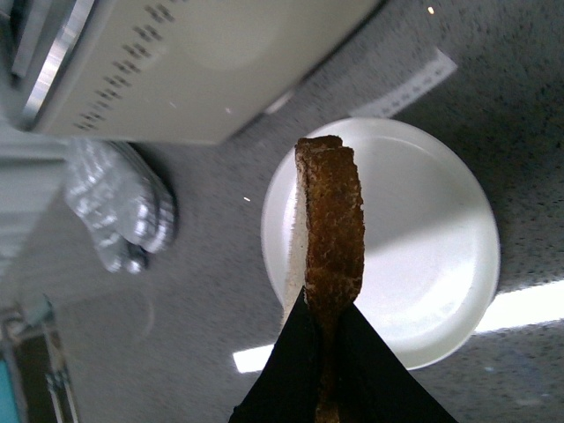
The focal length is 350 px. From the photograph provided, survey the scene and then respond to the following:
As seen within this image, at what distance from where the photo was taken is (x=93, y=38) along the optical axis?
0.553 ft

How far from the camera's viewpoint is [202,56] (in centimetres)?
20.9

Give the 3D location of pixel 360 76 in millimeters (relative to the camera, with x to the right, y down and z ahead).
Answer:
(59, -105, 263)

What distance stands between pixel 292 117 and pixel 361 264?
0.806 ft

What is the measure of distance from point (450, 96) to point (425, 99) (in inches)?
0.64

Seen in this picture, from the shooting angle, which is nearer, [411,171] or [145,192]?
[411,171]

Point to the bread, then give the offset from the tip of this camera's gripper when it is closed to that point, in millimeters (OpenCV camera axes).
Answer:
(330, 221), offset (4, -21, -18)

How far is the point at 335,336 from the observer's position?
0.078 meters

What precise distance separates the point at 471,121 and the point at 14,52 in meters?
0.282

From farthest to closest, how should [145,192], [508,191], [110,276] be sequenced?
[110,276] → [145,192] → [508,191]

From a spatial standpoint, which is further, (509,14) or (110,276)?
(110,276)

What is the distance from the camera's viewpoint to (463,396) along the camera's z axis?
23.6cm

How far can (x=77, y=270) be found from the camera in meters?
0.683

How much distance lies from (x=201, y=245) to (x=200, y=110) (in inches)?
7.37

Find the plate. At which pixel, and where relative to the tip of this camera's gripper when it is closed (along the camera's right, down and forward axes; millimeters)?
(423, 265), offset (90, 12, 142)

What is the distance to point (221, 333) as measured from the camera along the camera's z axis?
40.2cm

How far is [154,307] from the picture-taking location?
499 mm

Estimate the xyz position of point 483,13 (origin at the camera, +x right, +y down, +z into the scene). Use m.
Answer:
(0.120, -0.121, 0.208)

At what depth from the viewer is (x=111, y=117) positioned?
0.235 metres
